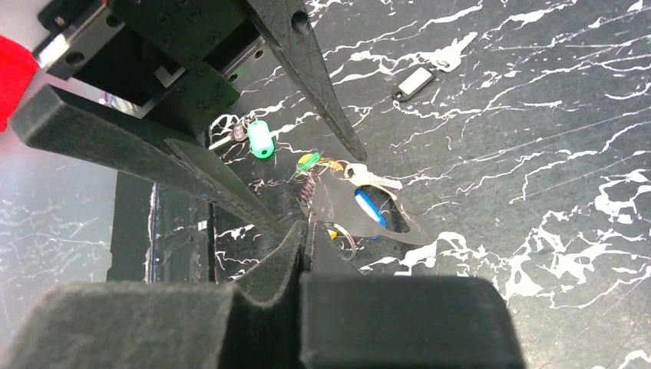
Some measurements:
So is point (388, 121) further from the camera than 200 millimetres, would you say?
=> Yes.
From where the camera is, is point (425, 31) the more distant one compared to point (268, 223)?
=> Yes.
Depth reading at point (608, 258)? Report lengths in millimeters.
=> 221 millimetres.
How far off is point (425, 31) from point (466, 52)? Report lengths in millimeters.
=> 51 millimetres.
